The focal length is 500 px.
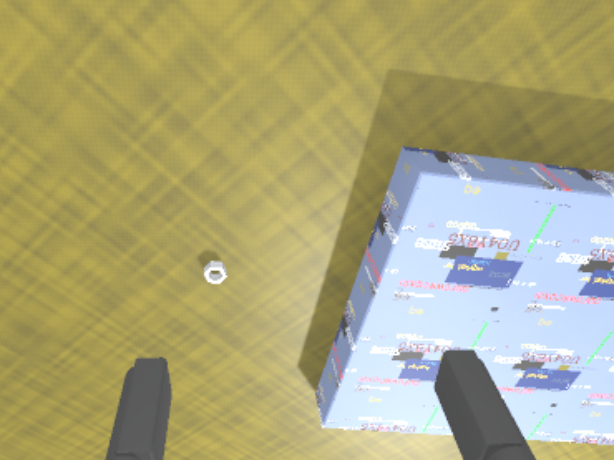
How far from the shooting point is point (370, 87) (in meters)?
0.20

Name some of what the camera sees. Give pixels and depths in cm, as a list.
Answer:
- nut [214, 276]: 23.9 cm
- box [548, 296]: 24.4 cm

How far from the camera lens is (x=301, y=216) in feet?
0.75

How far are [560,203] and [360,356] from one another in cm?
11.1

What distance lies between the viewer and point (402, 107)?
0.21 metres

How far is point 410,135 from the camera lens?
21.5cm

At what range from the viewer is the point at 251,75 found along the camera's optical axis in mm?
190

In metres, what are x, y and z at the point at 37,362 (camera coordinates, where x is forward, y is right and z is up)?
(0.259, -0.150, -0.074)

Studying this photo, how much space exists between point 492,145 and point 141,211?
15.4 cm

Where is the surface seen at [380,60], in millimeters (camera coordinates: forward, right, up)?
(195, 27, 65)

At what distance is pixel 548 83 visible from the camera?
0.21 m

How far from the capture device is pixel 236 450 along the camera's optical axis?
32.7 centimetres

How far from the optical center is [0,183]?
0.648 ft
